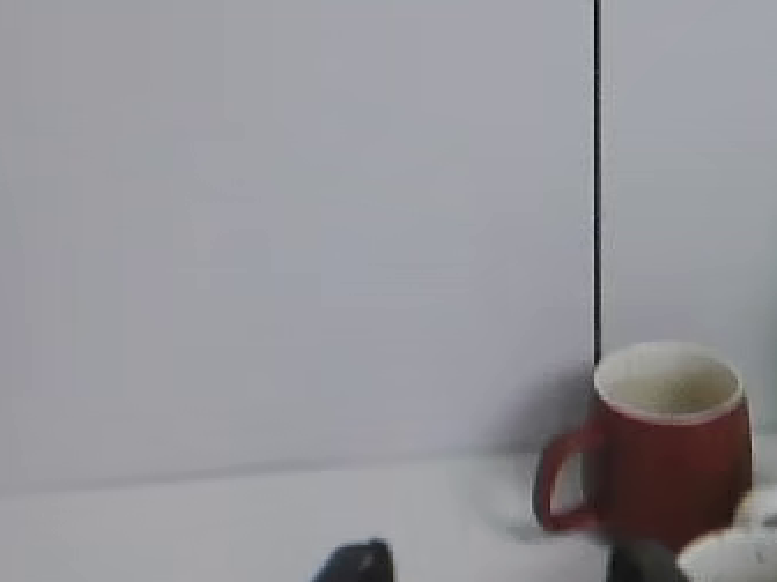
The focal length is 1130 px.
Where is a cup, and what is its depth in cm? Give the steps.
Position in the image: (662, 442)
Edge pixels: (575, 430), (749, 456)
Apparent size = sqrt((749 - 575)^2 + (456 - 430)^2) = 176 px
Real size: about 9.1 cm
Depth = focal length * real size / apparent size = 1130 * 9.1 / 176 = 58.4 cm
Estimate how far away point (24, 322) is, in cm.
62.9
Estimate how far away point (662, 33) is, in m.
0.590
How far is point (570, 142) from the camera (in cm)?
61.2
